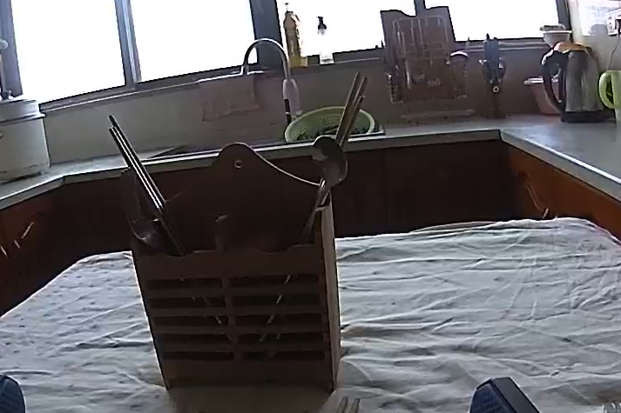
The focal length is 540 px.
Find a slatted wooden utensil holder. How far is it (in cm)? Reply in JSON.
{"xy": [230, 315], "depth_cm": 39.5}
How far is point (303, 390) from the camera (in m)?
0.39
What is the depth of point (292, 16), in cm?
199.2
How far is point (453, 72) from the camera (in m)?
1.74
